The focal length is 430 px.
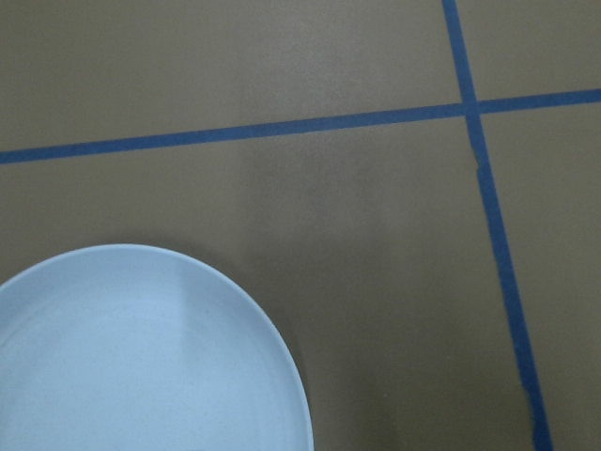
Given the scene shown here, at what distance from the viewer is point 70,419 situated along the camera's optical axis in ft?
0.836

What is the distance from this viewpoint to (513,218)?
27.6cm

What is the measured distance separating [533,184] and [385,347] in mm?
143

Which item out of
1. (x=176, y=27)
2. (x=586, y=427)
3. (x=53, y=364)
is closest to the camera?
(x=586, y=427)

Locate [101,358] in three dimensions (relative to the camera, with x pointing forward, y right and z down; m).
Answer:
(0.264, -0.122, 0.082)

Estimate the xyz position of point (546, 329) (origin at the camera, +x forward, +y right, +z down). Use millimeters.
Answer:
(255, 144, 62)

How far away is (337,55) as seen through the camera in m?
0.320

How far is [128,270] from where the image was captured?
265 millimetres

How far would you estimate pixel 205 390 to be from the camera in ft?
0.835

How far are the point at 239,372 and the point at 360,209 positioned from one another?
125 millimetres

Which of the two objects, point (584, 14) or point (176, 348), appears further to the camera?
point (584, 14)

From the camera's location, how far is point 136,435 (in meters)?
0.250

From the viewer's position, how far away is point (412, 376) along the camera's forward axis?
0.253 metres

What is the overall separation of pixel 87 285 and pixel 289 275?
0.125 metres

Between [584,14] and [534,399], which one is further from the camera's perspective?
[584,14]

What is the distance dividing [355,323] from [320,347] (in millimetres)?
25

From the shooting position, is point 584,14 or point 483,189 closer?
point 483,189

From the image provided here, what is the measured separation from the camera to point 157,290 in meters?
0.269

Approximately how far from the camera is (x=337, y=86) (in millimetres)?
312

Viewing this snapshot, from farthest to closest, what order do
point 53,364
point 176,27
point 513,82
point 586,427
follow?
point 176,27 > point 513,82 > point 53,364 > point 586,427

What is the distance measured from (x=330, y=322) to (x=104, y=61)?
26.0 cm

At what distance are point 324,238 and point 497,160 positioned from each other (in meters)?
0.126

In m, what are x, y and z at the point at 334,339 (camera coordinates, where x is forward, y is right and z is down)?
(0.262, 0.020, 0.070)
